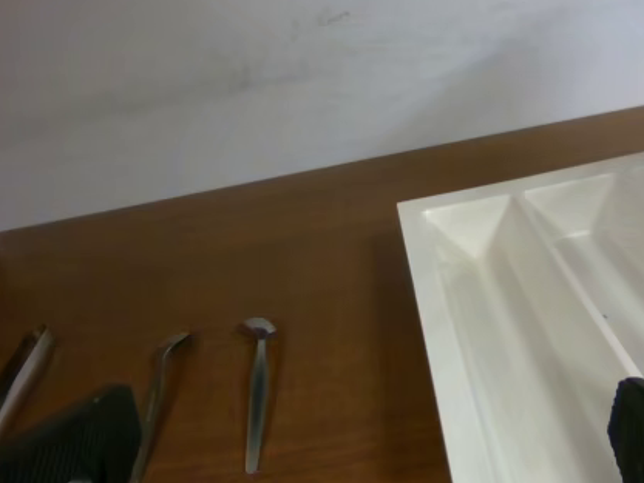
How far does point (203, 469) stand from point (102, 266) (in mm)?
321

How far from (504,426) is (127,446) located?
9.25 inches

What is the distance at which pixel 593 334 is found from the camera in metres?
0.257

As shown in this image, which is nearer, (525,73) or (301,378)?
(301,378)

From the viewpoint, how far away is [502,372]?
0.305 m

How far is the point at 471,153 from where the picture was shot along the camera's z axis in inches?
22.17

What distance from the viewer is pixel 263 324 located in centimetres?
40.0

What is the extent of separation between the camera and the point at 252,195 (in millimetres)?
617

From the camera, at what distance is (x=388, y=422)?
11.63 inches

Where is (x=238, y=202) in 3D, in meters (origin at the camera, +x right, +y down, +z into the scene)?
(-0.096, -0.046, 0.605)

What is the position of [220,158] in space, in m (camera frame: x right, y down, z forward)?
(-0.123, -0.103, 0.634)

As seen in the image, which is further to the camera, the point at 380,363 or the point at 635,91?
the point at 635,91

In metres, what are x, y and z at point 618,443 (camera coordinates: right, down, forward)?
(0.056, 0.038, 0.089)

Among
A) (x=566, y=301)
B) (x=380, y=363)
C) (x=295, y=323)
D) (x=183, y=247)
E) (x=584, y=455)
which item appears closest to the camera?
(x=584, y=455)

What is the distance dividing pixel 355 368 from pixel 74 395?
213mm

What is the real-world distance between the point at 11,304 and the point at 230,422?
333 mm

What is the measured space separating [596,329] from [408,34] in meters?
0.404

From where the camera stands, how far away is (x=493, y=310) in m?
0.351

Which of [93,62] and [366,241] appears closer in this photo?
[366,241]

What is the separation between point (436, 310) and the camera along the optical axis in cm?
30.3

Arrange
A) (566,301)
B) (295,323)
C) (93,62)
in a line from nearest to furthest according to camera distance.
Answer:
(566,301), (295,323), (93,62)

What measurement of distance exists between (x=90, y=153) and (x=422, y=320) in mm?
509

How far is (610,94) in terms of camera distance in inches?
21.93
